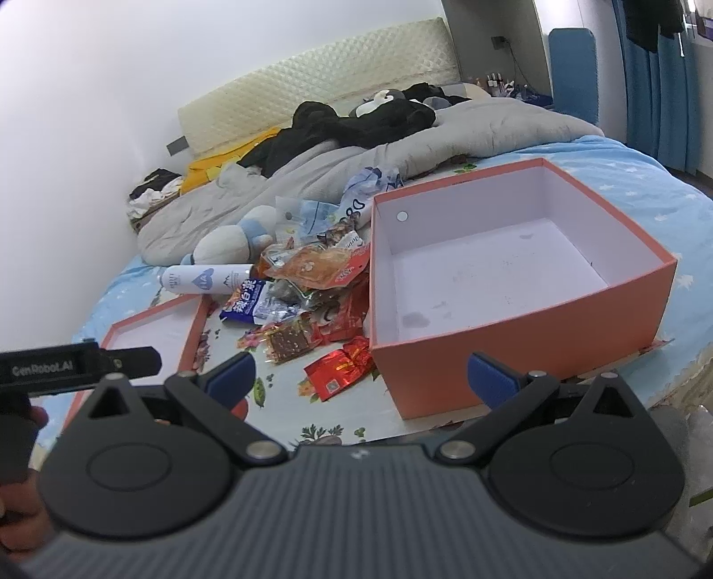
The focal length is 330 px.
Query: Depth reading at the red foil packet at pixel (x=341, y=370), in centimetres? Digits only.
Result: 39.3
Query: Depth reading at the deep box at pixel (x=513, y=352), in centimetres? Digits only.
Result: 25.3
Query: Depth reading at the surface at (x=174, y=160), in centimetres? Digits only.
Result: 198.8
